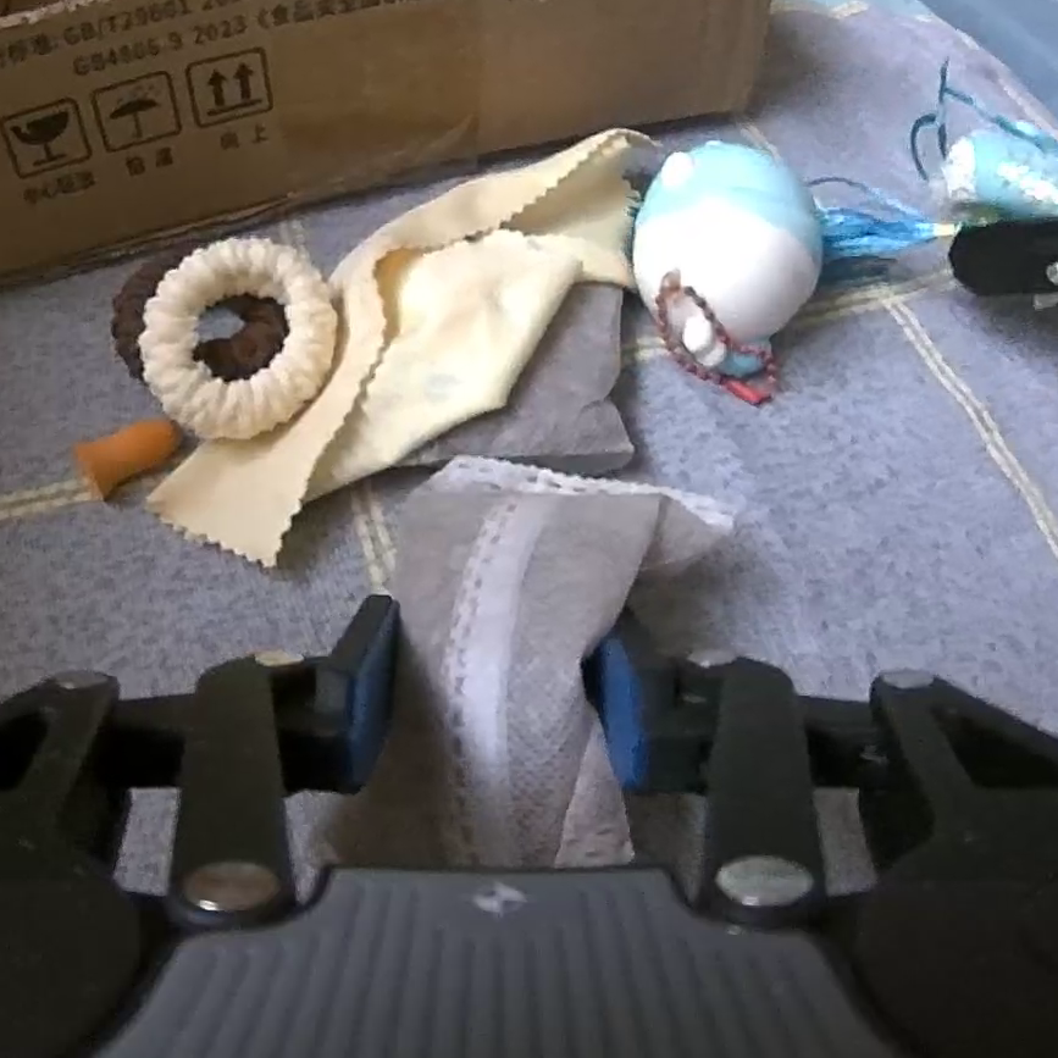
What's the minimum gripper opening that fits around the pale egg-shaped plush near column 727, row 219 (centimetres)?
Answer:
4.5 cm.
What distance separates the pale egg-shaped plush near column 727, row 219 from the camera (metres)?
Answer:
0.195 m.
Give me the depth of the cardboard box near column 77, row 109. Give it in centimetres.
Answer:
19.7 cm.
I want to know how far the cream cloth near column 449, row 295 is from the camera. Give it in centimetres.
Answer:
19.8 cm.
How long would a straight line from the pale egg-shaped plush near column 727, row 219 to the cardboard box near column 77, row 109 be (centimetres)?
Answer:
15.7 cm.
